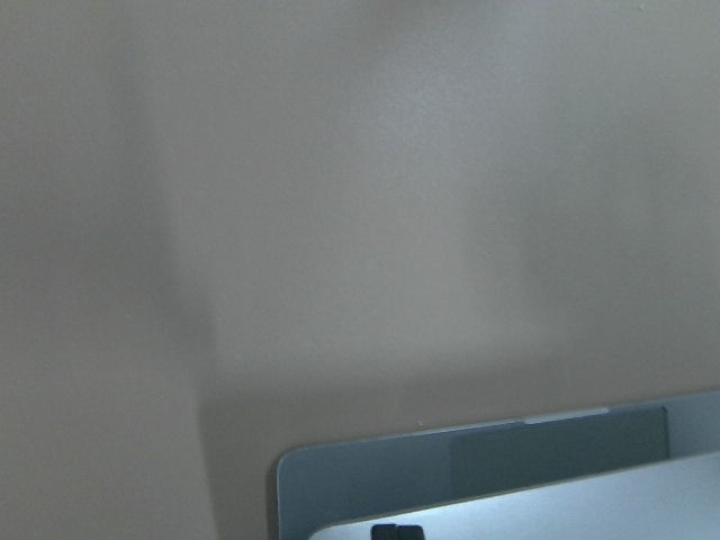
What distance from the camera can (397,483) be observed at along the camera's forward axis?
0.830ft

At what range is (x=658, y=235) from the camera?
0.32 m

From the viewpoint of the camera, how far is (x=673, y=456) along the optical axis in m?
0.31

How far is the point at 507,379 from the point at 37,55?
27.1 centimetres

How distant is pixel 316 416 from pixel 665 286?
0.23 m

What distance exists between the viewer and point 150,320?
0.23m

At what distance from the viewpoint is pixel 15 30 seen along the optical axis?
21.8cm

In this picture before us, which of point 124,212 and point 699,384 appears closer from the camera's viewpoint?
point 124,212

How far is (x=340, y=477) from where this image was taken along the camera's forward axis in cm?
24.5

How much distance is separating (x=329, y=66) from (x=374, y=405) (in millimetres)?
170

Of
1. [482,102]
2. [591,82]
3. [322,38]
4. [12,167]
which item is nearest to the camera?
[12,167]

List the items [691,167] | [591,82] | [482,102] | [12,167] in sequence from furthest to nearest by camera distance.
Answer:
1. [691,167]
2. [591,82]
3. [482,102]
4. [12,167]

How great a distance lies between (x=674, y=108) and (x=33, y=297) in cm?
37.1

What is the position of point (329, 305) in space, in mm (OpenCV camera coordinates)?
(-15, 16, 255)

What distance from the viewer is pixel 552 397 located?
0.955 feet

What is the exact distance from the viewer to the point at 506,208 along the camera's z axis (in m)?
0.29

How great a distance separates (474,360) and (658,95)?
0.21 m

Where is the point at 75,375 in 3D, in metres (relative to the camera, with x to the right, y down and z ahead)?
(-0.120, 0.043, 0.221)

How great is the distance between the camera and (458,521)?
0.21m

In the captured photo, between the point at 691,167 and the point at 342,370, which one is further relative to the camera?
the point at 691,167

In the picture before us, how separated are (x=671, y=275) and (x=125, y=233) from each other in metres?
0.31

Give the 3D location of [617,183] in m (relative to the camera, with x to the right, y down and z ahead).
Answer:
(0.153, -0.053, 0.313)

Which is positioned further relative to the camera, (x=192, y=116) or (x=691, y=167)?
(x=691, y=167)
